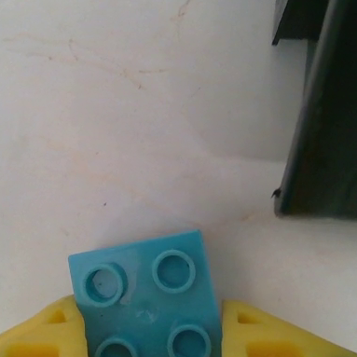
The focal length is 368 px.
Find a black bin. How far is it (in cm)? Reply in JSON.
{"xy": [333, 115], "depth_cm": 5.5}
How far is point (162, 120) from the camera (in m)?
0.109
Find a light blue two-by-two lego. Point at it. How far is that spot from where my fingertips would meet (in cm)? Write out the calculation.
Where the fingertips would meet: at (157, 324), depth ≈ 9.4 cm
Light blue two-by-two lego: at (144, 323), depth ≈ 8.0 cm
Forward = object depth - fingertip depth = 8.0 - 9.4 = -1.4 cm
Right of the fingertips ≈ -0.3 cm
Down from the fingertips ≈ -0.5 cm
Total distance = √(forward² + right² + down²) = √((-1.4)² + (-0.3)² + (-0.5)²) = 1.5 cm
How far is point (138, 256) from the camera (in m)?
0.083
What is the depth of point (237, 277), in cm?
10.0
